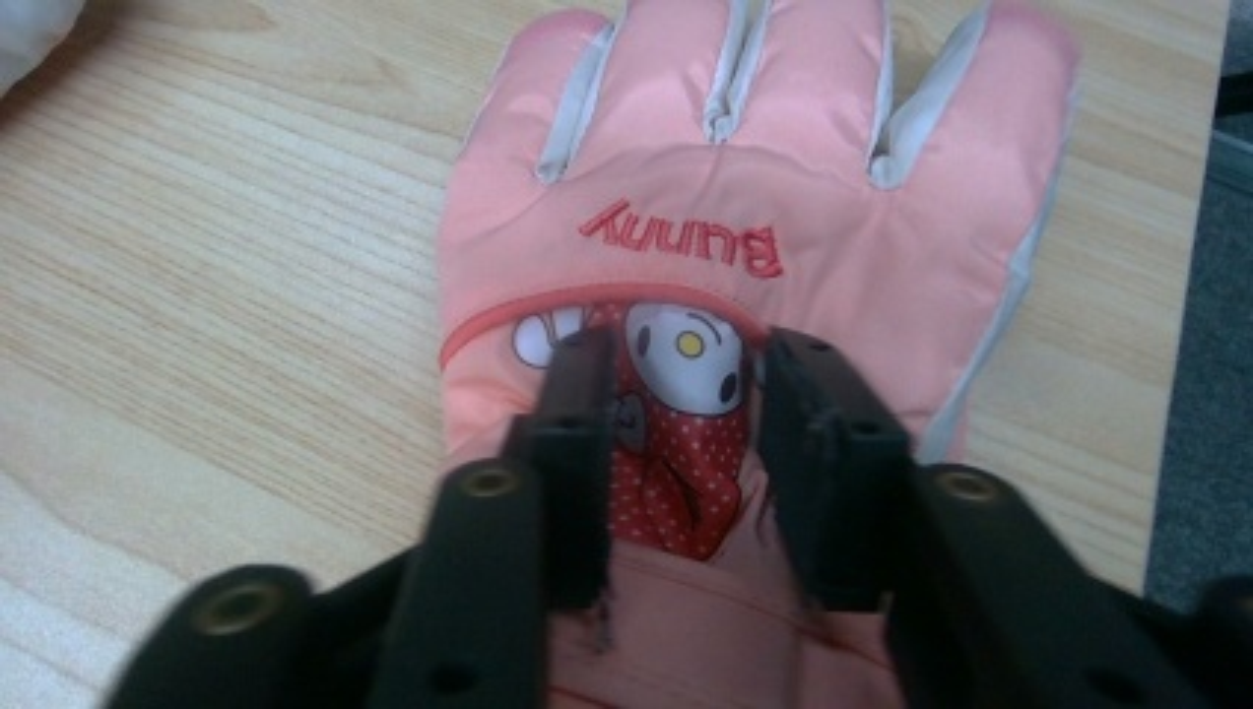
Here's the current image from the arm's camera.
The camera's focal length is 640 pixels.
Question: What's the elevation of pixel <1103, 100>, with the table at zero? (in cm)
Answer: 0.0 centimeters

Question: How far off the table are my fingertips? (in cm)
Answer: 1.7 centimeters

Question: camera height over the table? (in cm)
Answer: 12.5 centimeters

